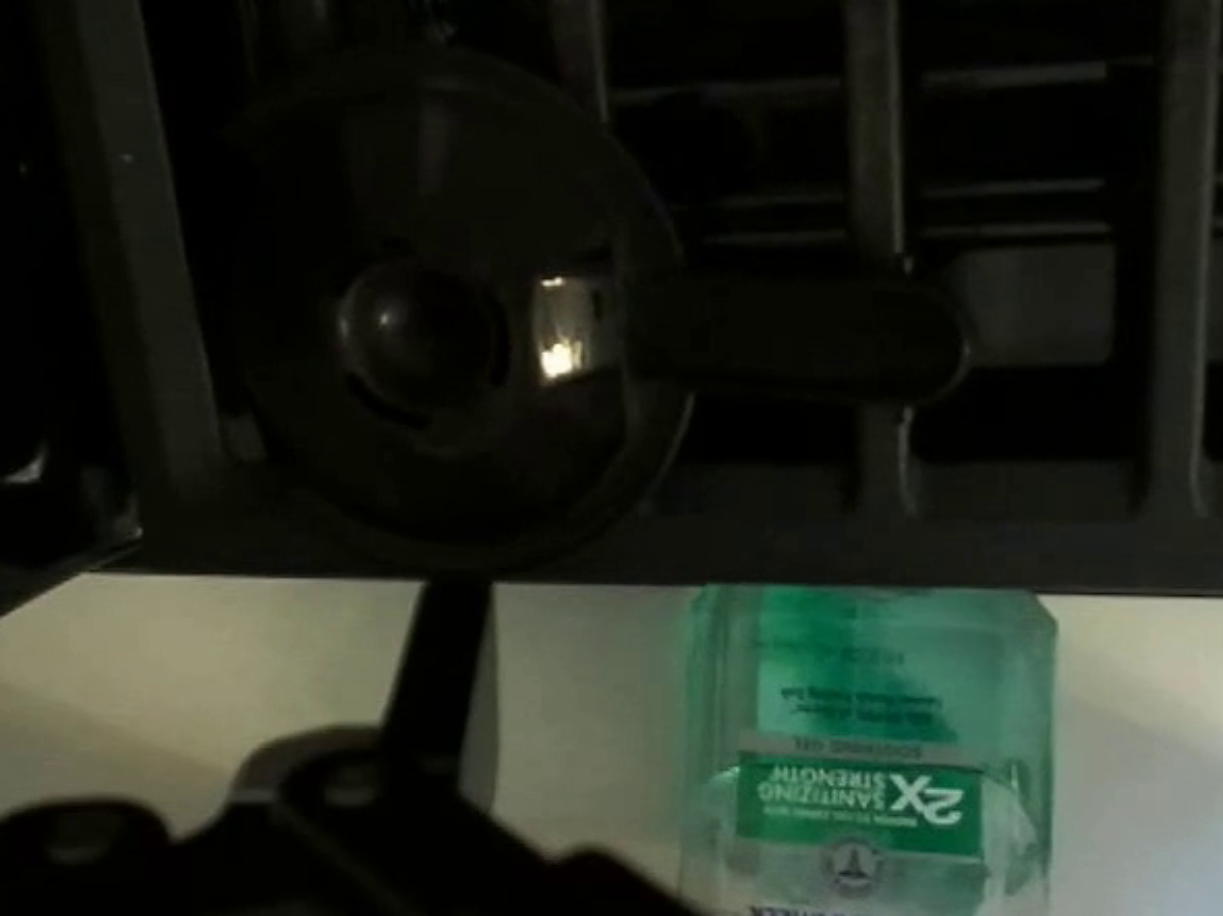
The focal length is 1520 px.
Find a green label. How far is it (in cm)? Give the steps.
Location: (815, 800)
Edge pixels: (739, 796), (979, 813)
Apparent span = √((979 - 739)² + (813 - 796)²) = 241 px
True span ≈ 4.5 cm
Distance from the camera = focal length × true span / apparent span = 1520 × 4.5 / 241 = 28.4 cm
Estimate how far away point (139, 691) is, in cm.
38.2
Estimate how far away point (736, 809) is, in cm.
29.6
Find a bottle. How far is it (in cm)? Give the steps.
Location: (869, 691)
Edge pixels: (685, 783), (1049, 792)
Apparent span = √((1049 - 685)² + (792 - 783)²) = 364 px
True span ≈ 7.0 cm
Distance from the camera = focal length × true span / apparent span = 1520 × 7.0 / 364 = 29.2 cm
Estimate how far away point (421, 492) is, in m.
0.301
